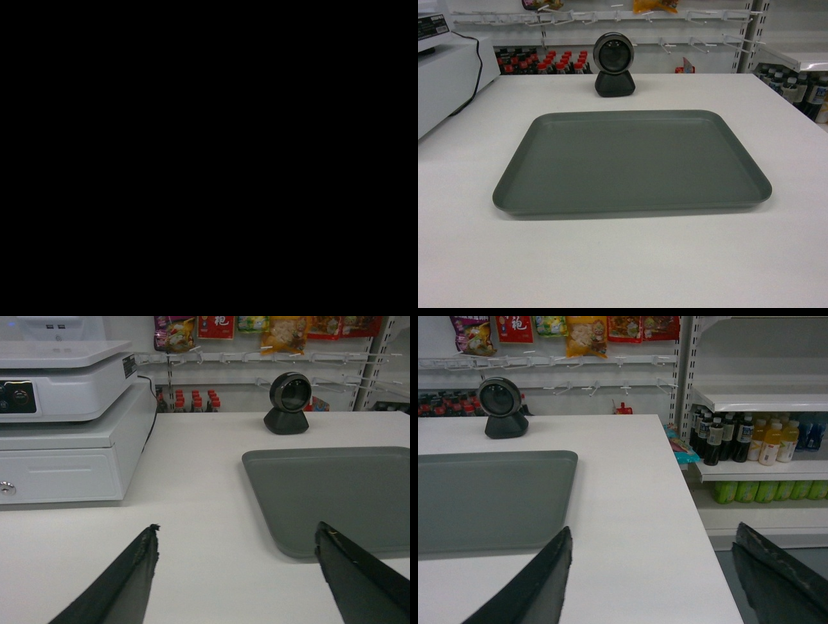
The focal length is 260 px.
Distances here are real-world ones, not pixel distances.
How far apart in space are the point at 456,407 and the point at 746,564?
49.87 inches

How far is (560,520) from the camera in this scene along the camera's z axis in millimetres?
354

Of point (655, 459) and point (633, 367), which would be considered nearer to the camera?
point (655, 459)

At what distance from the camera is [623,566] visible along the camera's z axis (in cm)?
29.2

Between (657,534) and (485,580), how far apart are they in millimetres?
208

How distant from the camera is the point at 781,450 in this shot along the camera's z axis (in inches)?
44.70

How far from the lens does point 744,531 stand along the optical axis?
9.2 cm

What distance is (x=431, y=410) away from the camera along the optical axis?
101.9 cm

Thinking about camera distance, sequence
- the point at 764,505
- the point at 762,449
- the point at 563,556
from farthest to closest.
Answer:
the point at 764,505, the point at 762,449, the point at 563,556

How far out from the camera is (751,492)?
127.7 cm

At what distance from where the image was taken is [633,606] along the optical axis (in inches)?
9.82

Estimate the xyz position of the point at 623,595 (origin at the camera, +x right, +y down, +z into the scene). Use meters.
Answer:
(-0.005, 0.125, 0.260)

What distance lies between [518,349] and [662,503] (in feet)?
3.455

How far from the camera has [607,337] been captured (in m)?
1.068

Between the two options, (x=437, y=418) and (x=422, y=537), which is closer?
(x=422, y=537)

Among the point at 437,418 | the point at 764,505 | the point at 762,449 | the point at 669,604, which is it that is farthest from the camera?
the point at 764,505

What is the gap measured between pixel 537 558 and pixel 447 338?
4.483 feet

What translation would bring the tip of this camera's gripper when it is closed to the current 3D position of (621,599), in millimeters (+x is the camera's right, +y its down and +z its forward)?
(-15, 104, 155)

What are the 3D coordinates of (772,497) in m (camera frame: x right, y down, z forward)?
(0.743, 0.121, 1.299)

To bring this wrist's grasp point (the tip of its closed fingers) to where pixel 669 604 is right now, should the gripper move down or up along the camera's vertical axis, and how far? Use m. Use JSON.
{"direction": "down", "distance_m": 0.107}

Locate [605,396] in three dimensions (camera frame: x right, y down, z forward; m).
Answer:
(-0.107, -0.372, 1.233)

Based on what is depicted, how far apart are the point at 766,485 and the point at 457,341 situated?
5.018 feet

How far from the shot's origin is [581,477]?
18.23 inches

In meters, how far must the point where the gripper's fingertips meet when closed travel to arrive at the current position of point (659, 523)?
0.262

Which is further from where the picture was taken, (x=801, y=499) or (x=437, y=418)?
(x=801, y=499)

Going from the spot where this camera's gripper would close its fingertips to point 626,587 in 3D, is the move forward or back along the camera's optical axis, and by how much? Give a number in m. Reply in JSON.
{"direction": "forward", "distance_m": 0.167}

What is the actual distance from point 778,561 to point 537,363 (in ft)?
4.106
